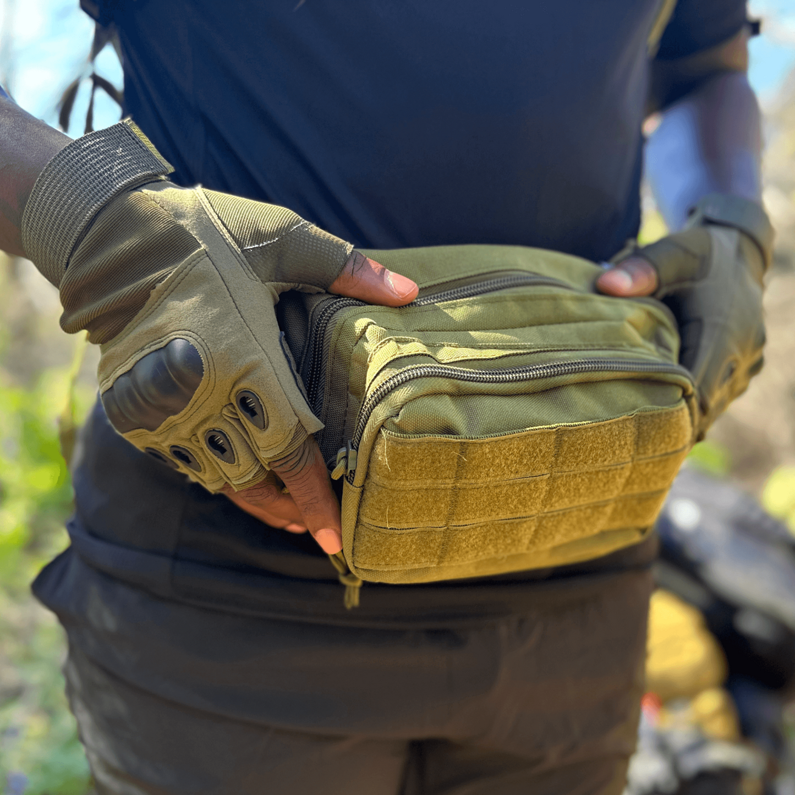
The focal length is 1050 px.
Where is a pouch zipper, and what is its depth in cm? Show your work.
Pixel: (494, 378)
Endpoints: (360, 416), (684, 368)
Size in the image = sqrt((684 - 360)^2 + (416 - 368)^2) = 328 px
Real size ≈ 17.4 cm
Distance = focal length * real size / size in the image = 1050 * 17.4 / 328 = 55.7 cm
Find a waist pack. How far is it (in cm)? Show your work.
Pixel: (492, 414)
Endpoints: (314, 411), (692, 414)
Size in the image = sqrt((692 - 314)^2 + (414 - 411)^2) = 378 px
Real size ≈ 20.6 cm
Distance = focal length * real size / size in the image = 1050 * 20.6 / 378 = 57.2 cm
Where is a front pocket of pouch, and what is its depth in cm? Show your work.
Pixel: (514, 489)
Endpoints: (357, 523), (686, 454)
Size in the image = sqrt((686 - 357)^2 + (523 - 454)^2) = 336 px
Real size ≈ 18.3 cm
Distance = focal length * real size / size in the image = 1050 * 18.3 / 336 = 57.2 cm
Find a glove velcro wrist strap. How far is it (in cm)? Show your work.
Pixel: (84, 191)
Endpoints: (27, 253), (140, 130)
Size in the image = sqrt((140 - 27)^2 + (253 - 130)^2) = 167 px
Real size ≈ 8.4 cm
Distance = focal length * real size / size in the image = 1050 * 8.4 / 167 = 52.8 cm
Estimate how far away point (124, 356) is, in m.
0.530
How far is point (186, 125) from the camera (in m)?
0.597
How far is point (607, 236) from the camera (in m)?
0.720
